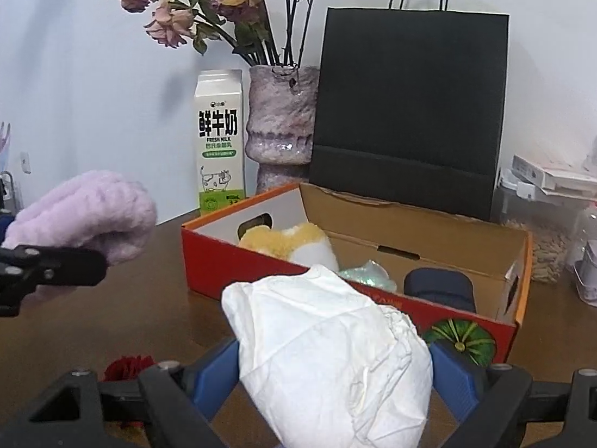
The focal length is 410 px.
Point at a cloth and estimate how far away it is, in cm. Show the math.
Position in the image: (335, 367)
Opposite edges: (244, 385), (426, 346)
Apparent size = √((426 - 244)² + (385 - 346)²) = 186 px
Real size ≈ 6.2 cm
Distance from the camera = focal length · real size / apparent size = 410 · 6.2 / 186 = 13.7 cm
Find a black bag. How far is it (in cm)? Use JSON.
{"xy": [411, 85], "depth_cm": 47.1}
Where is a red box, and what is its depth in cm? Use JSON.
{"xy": [402, 237], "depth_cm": 52.5}
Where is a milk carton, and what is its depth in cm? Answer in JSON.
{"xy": [218, 90], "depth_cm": 54.7}
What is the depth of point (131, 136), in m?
0.88
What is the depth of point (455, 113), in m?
0.46
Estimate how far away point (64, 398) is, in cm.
7.1
